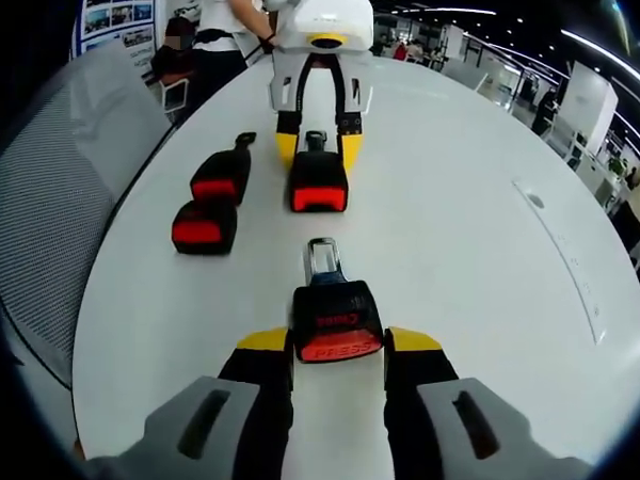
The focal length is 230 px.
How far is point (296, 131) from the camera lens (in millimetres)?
192

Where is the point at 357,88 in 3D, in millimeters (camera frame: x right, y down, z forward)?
(34, -140, 172)

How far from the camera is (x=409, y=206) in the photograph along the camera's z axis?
21.3cm

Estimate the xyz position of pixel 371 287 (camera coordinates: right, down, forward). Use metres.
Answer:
(0.037, 0.035, 0.159)

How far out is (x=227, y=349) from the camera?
0.413 feet

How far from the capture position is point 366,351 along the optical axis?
11.5 centimetres

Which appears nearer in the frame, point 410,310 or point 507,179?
point 410,310

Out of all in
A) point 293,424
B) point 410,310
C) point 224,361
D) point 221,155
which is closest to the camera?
point 293,424

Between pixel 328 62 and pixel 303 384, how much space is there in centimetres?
26.1

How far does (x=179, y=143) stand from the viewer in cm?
29.3

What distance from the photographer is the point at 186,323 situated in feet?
0.437

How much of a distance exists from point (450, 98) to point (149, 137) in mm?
837

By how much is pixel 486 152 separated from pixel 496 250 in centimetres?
26.6

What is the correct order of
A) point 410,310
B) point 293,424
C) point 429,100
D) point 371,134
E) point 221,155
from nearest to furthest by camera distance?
1. point 293,424
2. point 410,310
3. point 221,155
4. point 371,134
5. point 429,100

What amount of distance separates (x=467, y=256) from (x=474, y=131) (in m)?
0.393

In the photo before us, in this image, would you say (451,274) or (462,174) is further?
(462,174)

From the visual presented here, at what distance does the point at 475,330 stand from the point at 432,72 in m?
1.458

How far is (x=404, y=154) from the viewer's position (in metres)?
0.277

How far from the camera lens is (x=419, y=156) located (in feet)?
0.911

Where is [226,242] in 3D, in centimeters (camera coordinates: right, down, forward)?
(-7.1, 0.2, 16.2)

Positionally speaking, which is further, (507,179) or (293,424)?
(507,179)

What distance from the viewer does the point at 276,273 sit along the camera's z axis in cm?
16.3

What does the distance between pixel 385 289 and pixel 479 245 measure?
4.63 inches
